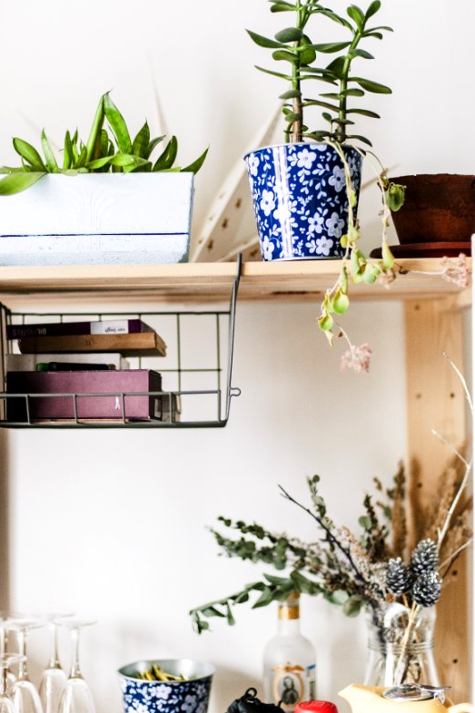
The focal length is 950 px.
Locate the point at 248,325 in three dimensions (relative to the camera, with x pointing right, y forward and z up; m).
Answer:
(0.02, 1.49, 0.05)

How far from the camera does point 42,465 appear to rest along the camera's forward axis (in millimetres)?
1480

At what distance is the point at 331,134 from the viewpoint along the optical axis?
1.19m

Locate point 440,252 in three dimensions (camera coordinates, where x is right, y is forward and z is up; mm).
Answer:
(254, 1190, 130)

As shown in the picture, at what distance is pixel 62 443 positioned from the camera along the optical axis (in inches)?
58.4

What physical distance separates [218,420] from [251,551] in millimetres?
192

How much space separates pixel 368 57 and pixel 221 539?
688mm

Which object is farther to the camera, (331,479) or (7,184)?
(331,479)

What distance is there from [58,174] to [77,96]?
38 cm

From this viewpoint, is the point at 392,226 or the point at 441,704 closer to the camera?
the point at 441,704

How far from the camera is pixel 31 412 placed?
1235 mm

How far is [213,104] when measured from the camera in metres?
1.50

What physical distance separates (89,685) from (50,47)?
100cm

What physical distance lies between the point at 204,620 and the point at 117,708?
0.63 feet

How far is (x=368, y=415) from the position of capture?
1.49 meters

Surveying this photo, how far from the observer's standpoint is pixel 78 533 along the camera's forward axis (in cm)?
148

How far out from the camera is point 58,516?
1.48m

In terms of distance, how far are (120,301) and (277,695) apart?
624mm

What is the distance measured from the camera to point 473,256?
1.10 m

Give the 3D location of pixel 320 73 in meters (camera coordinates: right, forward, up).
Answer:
(0.10, 1.20, 0.36)

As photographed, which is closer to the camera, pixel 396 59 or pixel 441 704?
pixel 441 704
